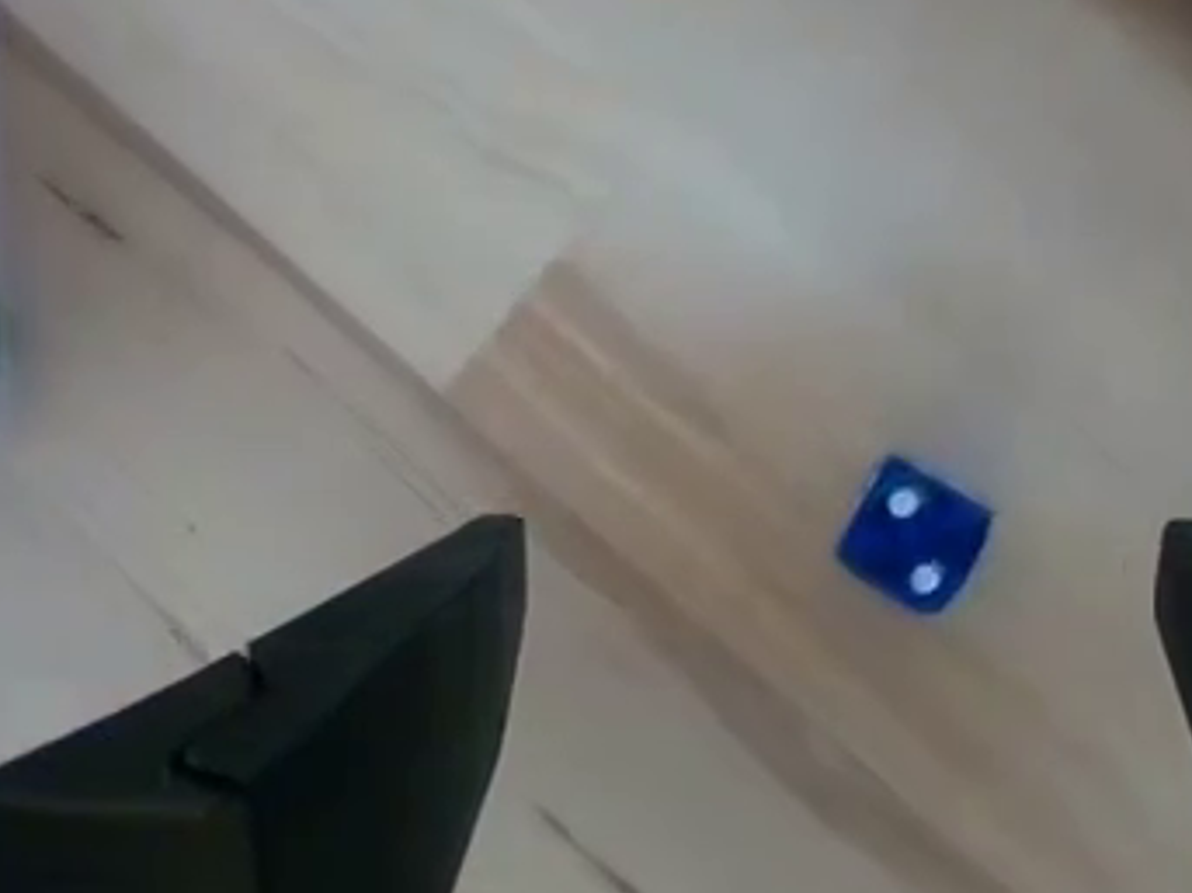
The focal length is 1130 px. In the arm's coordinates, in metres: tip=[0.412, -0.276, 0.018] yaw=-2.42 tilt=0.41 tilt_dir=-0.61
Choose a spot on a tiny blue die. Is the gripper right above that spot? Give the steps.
Tiny blue die: at (915, 536)
Going straight down, the gripper lands at: (847, 543)
Error right in the image ≈ 0.008 m
Error up in the image ≈ 0.001 m
Image right, in the arm's axes = (cos(yaw), sin(yaw)) = (cos(-2.42), sin(-2.42)) = (-0.751, -0.661)
Image up, in the arm's axes = (-sin(yaw), cos(yaw)) = (0.661, -0.751)
Move = error right × image right + error up × image up = 0.008 × (-0.751, -0.661) + 0.001 × (0.661, -0.751) = (-0.005, -0.006) m
Target = tip + move = (0.412, -0.276) + (-0.005, -0.006) = (0.407, -0.282) m
Distance to move = √((-0.005)² + (-0.006)²) = 0.008 m
Lined up (within 0.02 m)? 0.008 < 0.02, so yes
